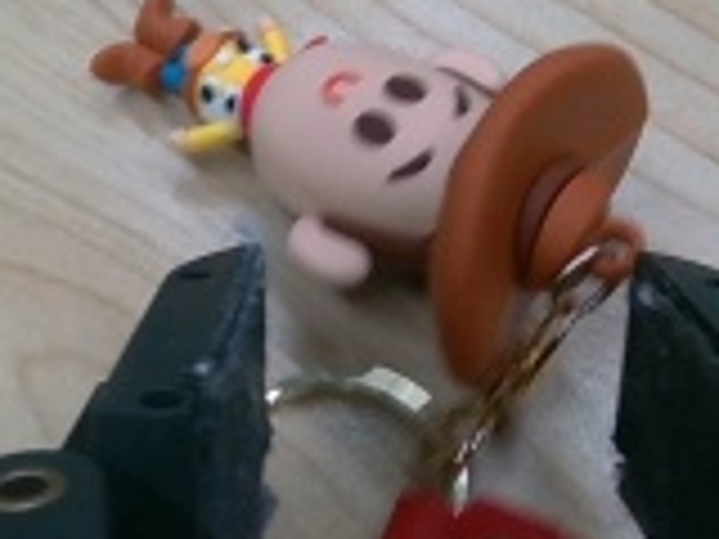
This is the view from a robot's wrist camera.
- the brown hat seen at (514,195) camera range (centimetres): 10.1
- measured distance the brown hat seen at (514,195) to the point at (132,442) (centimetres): 4.9
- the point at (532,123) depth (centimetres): 9.9
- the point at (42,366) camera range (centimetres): 12.3
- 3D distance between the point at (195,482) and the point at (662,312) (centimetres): 4.4
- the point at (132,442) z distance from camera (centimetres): 7.0
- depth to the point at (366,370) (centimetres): 12.3
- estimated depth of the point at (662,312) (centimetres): 8.7
